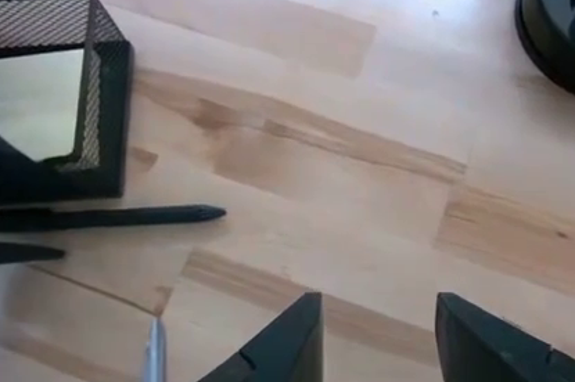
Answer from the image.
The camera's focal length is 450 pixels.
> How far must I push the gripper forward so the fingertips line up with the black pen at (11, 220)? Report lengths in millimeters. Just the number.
148
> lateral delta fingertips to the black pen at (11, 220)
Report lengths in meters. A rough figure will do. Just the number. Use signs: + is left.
+0.20
